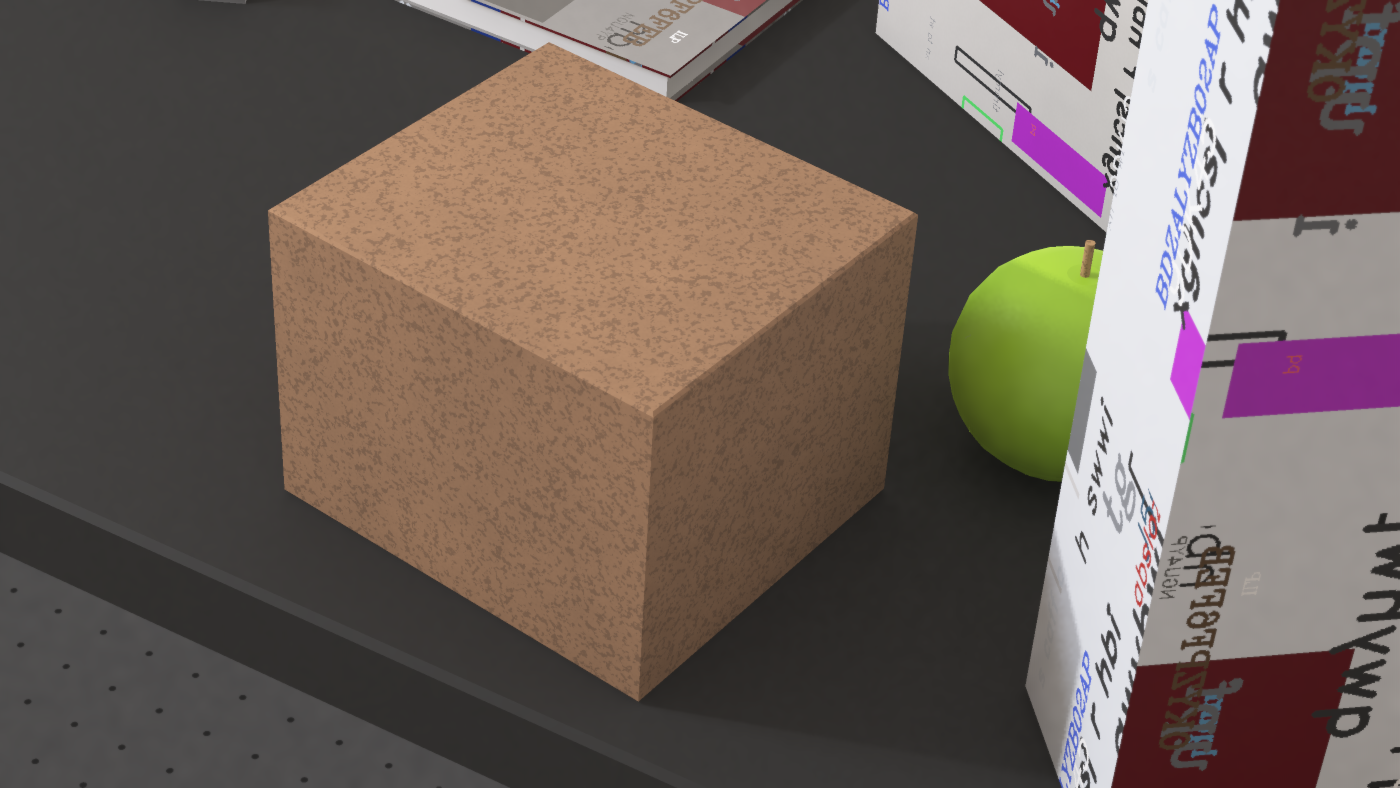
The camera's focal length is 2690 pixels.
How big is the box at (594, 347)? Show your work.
True size ≈ 16.3 cm
Endpoints: (316, 181), (860, 507)
Apparent size = √((860 - 316)² + (507 - 181)²) = 634 px
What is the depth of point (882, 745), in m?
0.64
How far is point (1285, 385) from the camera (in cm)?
52.2
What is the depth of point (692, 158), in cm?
66.5
